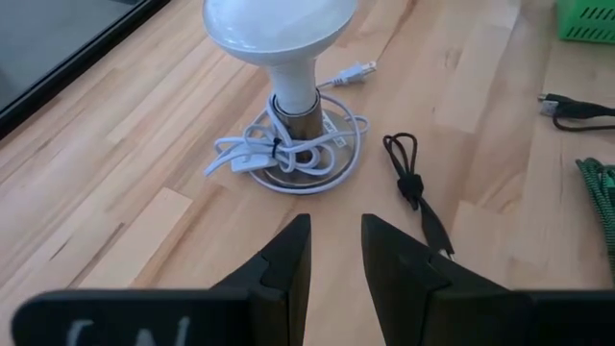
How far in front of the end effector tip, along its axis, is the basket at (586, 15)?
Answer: 29.2 cm
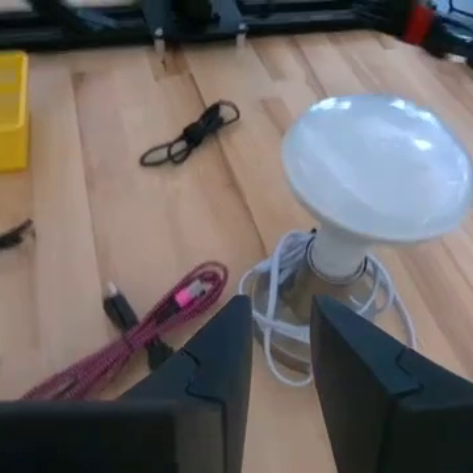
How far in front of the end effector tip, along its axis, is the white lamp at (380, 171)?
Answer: 9.4 cm
